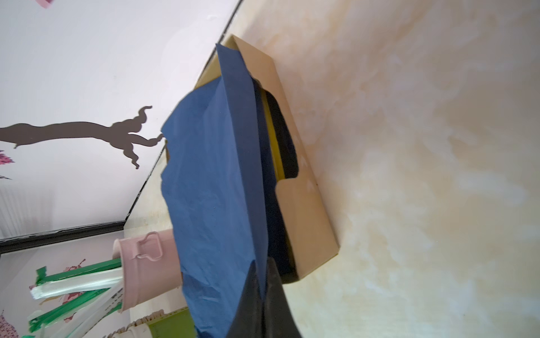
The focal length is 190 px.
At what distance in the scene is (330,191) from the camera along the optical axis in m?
0.17

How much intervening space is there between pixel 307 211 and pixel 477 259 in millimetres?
98

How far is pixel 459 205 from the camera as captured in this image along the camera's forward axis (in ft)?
0.37

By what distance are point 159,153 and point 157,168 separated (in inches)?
2.54

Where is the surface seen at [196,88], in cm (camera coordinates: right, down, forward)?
(-8.3, -8.7, 23.7)

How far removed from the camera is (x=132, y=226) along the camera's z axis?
72.3 cm

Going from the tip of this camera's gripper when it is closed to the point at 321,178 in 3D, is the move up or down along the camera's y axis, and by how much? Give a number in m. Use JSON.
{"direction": "up", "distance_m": 0.037}

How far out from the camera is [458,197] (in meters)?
0.11

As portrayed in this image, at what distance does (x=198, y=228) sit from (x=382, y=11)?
246 millimetres

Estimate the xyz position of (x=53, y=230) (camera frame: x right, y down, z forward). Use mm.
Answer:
(-799, 243, 720)

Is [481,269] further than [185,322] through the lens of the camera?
No

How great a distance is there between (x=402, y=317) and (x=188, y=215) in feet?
0.68

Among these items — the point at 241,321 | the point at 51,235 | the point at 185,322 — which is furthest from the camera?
the point at 51,235

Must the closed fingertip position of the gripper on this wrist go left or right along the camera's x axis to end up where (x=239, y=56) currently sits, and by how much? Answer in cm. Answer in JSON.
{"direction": "left", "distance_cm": 2.3}

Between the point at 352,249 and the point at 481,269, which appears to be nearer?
the point at 481,269

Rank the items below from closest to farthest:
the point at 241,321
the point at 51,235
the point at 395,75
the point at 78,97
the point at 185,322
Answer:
the point at 241,321, the point at 395,75, the point at 185,322, the point at 78,97, the point at 51,235

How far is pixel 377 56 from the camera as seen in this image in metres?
0.14

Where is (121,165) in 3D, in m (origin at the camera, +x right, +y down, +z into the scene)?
(-0.420, 0.008, 0.559)

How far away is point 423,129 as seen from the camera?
12.4 cm

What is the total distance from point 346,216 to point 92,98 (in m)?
0.49

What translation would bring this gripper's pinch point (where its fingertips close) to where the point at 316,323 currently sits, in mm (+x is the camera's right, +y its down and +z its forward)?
(49, 89, 81)

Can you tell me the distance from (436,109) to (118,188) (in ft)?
2.65

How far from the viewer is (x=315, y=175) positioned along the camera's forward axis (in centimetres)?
17.8

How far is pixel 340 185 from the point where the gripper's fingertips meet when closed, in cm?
9.9

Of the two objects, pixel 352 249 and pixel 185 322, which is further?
pixel 185 322

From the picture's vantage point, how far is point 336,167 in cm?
16.5

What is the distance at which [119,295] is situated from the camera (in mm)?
245
